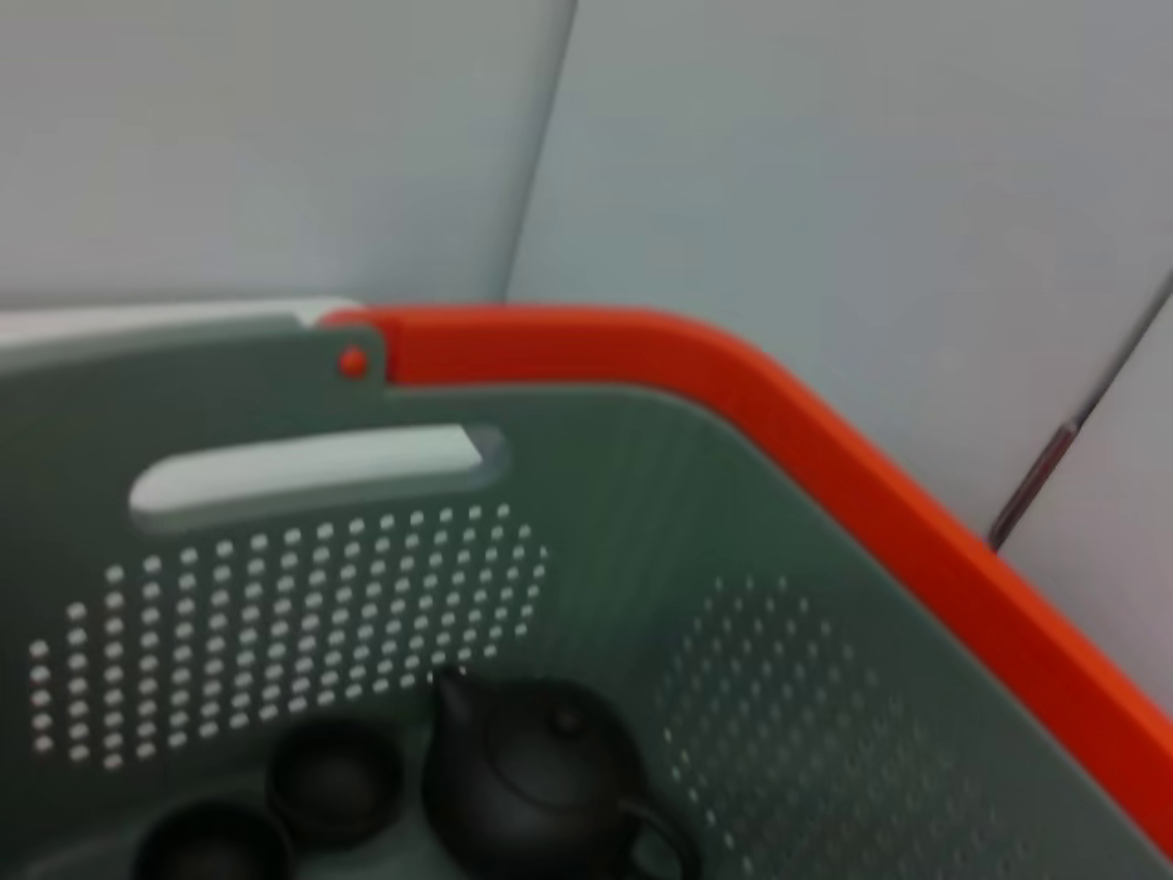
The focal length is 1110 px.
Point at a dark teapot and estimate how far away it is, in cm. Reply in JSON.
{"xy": [536, 787], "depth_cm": 37.9}
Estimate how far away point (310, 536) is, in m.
0.344
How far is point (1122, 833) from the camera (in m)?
0.271
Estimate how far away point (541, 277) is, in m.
0.684
